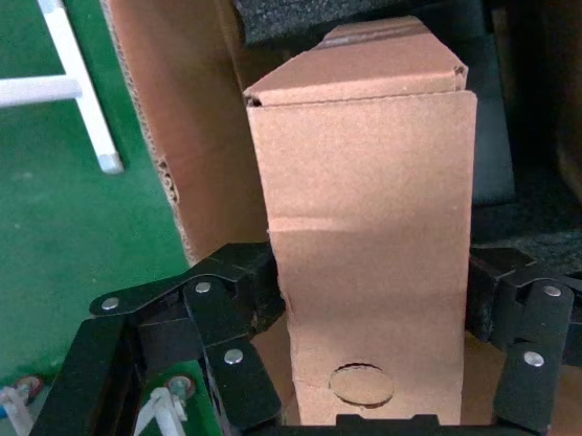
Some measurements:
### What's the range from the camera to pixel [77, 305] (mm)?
1180 mm.

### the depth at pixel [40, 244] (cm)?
113.6 cm.

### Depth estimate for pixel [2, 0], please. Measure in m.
0.891 m.

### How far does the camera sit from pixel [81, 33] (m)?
0.880 m.

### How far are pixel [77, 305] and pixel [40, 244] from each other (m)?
0.177 m.

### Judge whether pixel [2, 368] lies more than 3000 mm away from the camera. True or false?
False.

